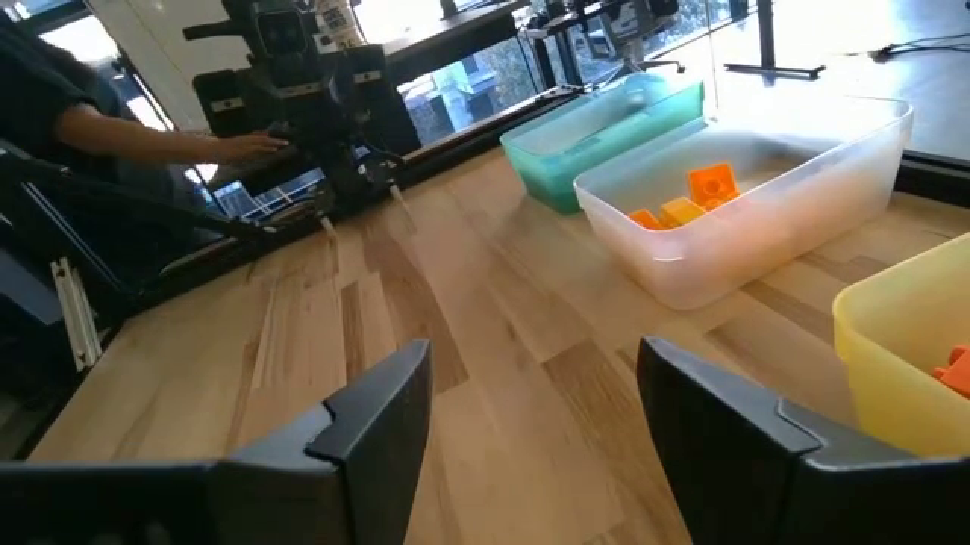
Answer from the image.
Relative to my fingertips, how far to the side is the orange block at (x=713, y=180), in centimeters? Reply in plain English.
15.7 centimetres right to line up with the orange block at (x=713, y=180).
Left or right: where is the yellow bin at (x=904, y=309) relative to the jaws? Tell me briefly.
The yellow bin at (x=904, y=309)? right.
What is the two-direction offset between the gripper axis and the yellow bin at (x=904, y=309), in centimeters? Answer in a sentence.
In the gripper's frame, pointing the fingers straight at the yellow bin at (x=904, y=309) calls for a shift of 16.0 centimetres right and 2.9 centimetres down.
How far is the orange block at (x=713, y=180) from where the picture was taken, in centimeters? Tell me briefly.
Roughly 37.8 centimetres.
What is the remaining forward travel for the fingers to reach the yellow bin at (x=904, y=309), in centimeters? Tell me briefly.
8.9 centimetres from the fingertips.
